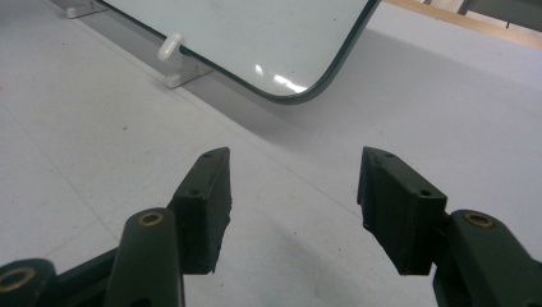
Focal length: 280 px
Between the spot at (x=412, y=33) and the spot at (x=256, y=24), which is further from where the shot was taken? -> It would be the spot at (x=412, y=33).
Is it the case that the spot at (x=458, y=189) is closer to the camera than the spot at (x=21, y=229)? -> No
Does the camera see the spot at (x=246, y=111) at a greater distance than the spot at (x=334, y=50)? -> Yes
